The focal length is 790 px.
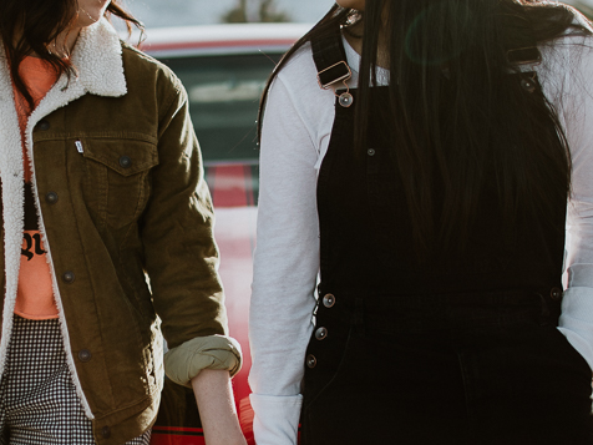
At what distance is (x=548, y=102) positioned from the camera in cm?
136

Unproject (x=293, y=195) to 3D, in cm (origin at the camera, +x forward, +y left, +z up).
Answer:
(130, 1, 4)

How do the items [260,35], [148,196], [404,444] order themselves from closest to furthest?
1. [404,444]
2. [148,196]
3. [260,35]

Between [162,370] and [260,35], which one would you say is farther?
[260,35]

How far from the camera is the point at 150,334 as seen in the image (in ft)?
4.73

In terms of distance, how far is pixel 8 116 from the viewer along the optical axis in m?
1.31

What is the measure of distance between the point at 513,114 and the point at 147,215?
0.66 m

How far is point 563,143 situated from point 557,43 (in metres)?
0.17

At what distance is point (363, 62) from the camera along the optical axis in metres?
1.29

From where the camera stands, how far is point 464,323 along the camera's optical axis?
4.17ft

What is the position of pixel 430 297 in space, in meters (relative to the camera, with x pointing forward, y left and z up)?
(1.28, -0.21, -0.12)

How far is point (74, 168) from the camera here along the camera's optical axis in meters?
1.34

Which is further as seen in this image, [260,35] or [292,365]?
[260,35]

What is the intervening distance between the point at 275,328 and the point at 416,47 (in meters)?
0.51

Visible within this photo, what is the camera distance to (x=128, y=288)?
1405 millimetres

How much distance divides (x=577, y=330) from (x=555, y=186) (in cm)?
24

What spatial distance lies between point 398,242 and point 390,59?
299 millimetres

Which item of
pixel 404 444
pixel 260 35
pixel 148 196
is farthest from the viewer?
pixel 260 35

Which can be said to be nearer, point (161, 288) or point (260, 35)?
point (161, 288)

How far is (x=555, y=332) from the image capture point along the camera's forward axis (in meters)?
1.31

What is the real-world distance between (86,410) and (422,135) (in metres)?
0.74

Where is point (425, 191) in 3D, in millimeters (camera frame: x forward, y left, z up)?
(1255, -197, 48)

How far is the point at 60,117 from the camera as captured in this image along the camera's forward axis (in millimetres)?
1353
